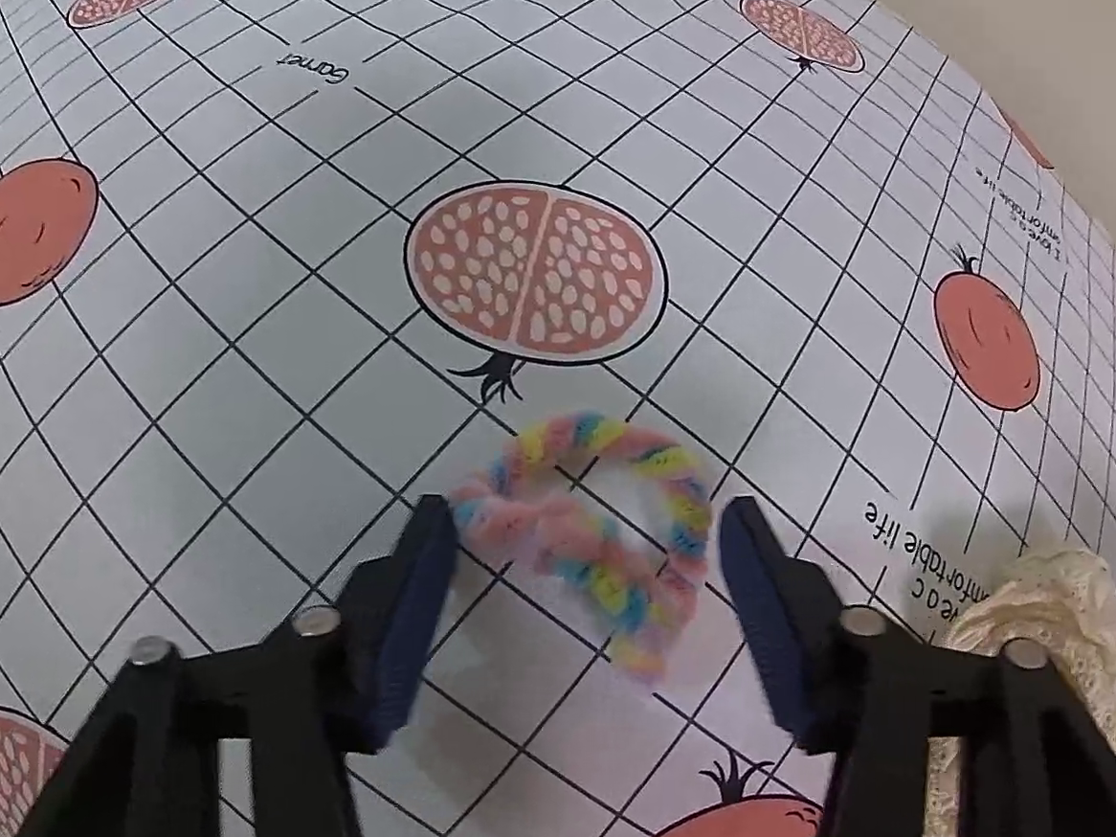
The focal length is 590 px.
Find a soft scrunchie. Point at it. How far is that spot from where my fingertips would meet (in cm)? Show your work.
Where the fingertips would meet: at (582, 512), depth ≈ 13.1 cm
Soft scrunchie: at (646, 597), depth ≈ 12.6 cm
Ahead = object depth − fingertip depth = 12.6 − 13.1 = -0.5 cm
Right of the fingertips ≈ 1.4 cm
Down from the fingertips ≈ 1.9 cm
Total distance = √(ahead² + right² + down²) = √((-0.5)² + 1.4² + 1.9²) = 2.4 cm
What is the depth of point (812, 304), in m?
0.179
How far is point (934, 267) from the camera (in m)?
0.204
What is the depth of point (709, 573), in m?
0.136
